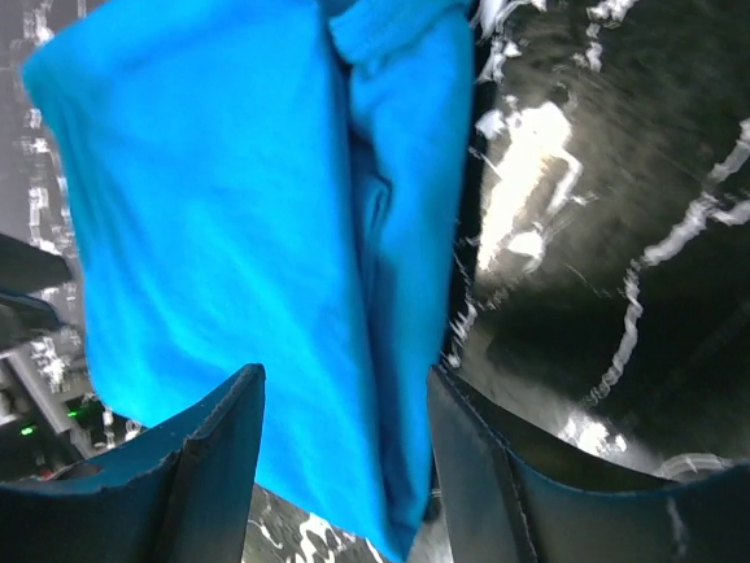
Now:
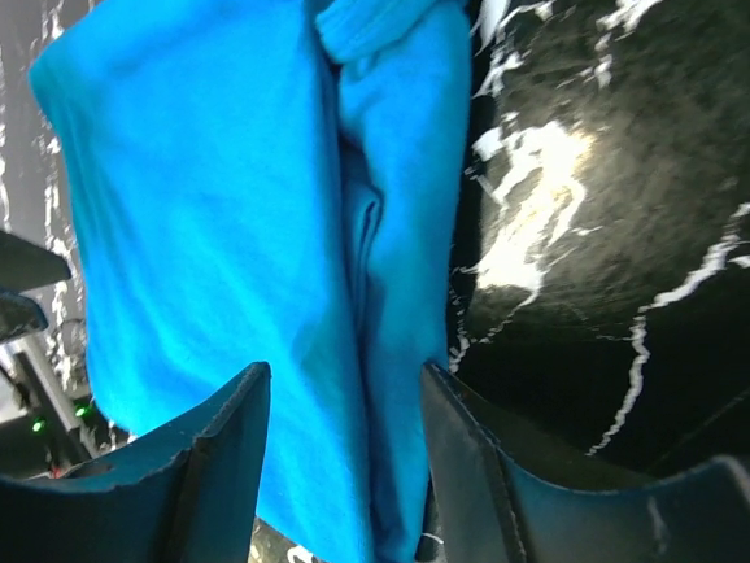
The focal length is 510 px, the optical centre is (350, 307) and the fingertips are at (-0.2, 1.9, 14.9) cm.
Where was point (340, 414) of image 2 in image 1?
[353, 388]
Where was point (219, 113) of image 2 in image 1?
[229, 110]
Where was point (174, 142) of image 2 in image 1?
[183, 135]
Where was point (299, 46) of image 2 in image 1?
[312, 48]
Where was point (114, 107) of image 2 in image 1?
[115, 104]
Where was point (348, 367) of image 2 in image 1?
[360, 344]
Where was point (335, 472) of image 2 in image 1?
[349, 442]
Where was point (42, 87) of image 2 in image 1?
[37, 85]
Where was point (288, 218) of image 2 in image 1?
[301, 208]
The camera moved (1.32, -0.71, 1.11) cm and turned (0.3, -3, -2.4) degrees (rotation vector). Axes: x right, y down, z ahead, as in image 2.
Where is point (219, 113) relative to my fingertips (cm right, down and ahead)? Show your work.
In image 1: (229, 110)
Lens distortion: small
Without the rotation = (229, 110) rotated by (-0.3, 3, 2.4) degrees = (265, 111)
Shift in x = 265 - 219 = 46 px
Pixels from centre = 265 - 350 = -85 px
Depth = (focal length * move right - pixels from centre * move ahead) / shift = (510 * 1.32 - (-85) * 1.11) / 46 = (673.2 - (-94.35)) / 46 = 767.55 / 46 = 16.7 cm
Right of the camera = (x - centre x) * depth / focal length = (219 - 350) * 16.7 / 510 = -4.3 cm
Down from the camera = (y - centre y) * depth / focal length = (113 - 307) * 16.7 / 510 = -6.4 cm
From the fingertips = (right, down, depth) - fingertips = (-4.3, -6.4, 16.7) - (-0.2, 1.9, 14.9) = (-4.1, -8.3, 1.8) cm
Would closing now pinch that exact spot? no
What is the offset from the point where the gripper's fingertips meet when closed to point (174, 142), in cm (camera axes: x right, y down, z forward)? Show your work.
In image 1: (183, 135)
Lens distortion: small
Without the rotation = (183, 135) rotated by (-0.3, 3, 2.4) degrees = (219, 134)
Shift in x = 219 - 174 = 45 px
Pixels from centre = 219 - 350 = -131 px
Depth = (focal length * move right - pixels from centre * move ahead) / shift = (510 * 1.32 - (-131) * 1.11) / 45 = (673.2 - (-145.41)) / 45 = 818.61 / 45 = 18.2 cm
Right of the camera = (x - centre x) * depth / focal length = (174 - 350) * 18.2 / 510 = -6.3 cm
Down from the camera = (y - centre y) * depth / focal length = (142 - 307) * 18.2 / 510 = -5.9 cm
From the fingertips = (right, down, depth) - fingertips = (-6.3, -5.9, 18.2) - (-0.2, 1.9, 14.9) = (-6.1, -7.8, 3.3) cm
Would closing now pinch that exact spot? no
